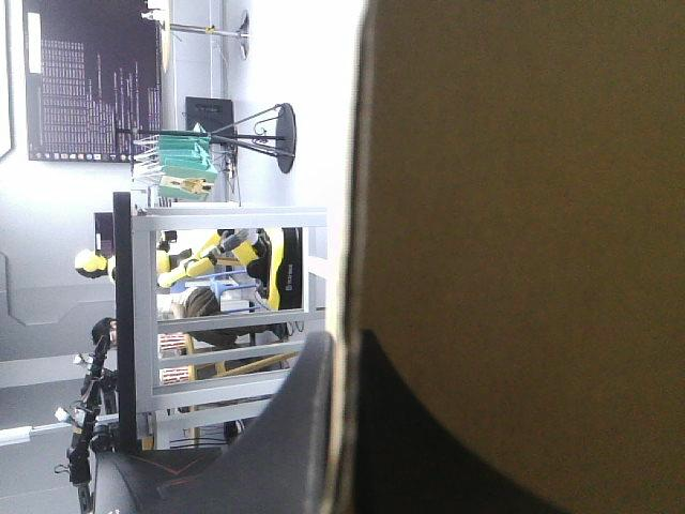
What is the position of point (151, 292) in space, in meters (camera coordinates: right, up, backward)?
(-0.525, -0.174, -1.493)

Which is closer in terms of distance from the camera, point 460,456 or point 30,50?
point 460,456

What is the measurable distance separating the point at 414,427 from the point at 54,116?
5.107 metres

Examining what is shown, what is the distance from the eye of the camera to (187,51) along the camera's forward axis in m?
4.759

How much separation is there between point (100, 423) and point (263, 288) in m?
1.679

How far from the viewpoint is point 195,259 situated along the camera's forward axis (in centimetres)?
301.0

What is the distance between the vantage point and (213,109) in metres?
4.673

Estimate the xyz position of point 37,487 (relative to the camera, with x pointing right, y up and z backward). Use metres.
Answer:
(-1.880, -1.611, -3.345)

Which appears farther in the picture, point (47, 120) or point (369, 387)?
point (47, 120)

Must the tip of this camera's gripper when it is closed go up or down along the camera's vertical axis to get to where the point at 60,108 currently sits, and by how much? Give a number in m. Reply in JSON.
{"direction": "up", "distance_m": 1.059}

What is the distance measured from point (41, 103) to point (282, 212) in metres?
3.764

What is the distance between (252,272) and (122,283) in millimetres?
1817

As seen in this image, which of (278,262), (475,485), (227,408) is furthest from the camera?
(278,262)

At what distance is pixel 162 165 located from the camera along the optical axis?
3.096 metres

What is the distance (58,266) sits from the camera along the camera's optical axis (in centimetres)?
445.2

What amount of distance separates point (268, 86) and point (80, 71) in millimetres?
1831

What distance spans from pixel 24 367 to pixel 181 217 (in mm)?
3662

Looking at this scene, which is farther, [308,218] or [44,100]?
[44,100]

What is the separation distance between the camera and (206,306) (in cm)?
344.9

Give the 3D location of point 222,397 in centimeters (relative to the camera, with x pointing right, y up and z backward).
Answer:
(-30.4, -43.8, -139.3)

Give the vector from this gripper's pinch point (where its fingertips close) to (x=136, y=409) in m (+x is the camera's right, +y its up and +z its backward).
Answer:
(-0.550, -0.455, -1.332)

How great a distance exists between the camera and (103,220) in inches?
171.41

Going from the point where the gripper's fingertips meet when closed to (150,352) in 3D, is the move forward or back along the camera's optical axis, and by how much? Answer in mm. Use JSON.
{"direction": "forward", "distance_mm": 1359}

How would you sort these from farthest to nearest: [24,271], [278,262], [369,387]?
1. [24,271]
2. [278,262]
3. [369,387]

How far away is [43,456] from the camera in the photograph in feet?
11.462

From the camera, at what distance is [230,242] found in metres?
2.964

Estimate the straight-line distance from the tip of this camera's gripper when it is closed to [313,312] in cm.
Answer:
235.9
